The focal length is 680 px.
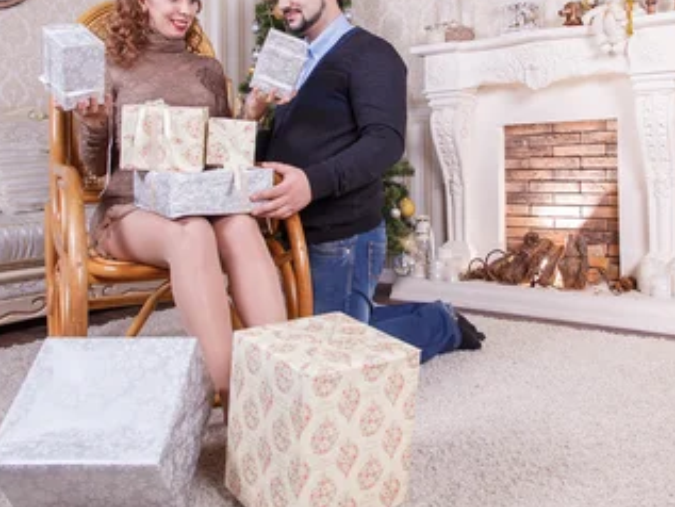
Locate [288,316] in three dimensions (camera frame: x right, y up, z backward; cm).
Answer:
(-12, -16, -183)

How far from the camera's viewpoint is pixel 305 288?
69.7 inches

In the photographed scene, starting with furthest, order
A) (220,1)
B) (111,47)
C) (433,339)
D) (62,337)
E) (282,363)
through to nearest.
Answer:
(220,1) > (433,339) > (111,47) > (62,337) > (282,363)

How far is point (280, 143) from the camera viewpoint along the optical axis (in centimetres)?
198

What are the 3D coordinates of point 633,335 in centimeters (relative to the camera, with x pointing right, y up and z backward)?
(113, -31, -249)

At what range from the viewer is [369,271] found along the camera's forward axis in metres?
2.05

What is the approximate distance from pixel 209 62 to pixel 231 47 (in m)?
2.70

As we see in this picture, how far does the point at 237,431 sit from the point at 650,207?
210 centimetres

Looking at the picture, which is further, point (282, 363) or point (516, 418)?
point (516, 418)

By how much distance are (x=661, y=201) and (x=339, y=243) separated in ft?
5.01

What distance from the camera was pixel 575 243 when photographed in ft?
9.75

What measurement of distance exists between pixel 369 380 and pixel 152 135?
0.73 m

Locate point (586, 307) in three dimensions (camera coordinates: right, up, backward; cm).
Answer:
(105, -23, -275)

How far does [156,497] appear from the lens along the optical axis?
50.4 inches

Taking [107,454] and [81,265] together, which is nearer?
[107,454]

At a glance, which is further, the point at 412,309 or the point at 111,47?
the point at 412,309

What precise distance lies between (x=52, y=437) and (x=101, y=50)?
31.2 inches

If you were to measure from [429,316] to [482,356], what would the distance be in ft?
0.80

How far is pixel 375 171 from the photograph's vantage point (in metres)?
1.83

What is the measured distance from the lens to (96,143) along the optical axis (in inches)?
70.4

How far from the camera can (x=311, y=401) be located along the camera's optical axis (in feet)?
3.63

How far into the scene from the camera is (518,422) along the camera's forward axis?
1.68 metres

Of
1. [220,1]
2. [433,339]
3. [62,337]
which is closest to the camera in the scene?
[62,337]
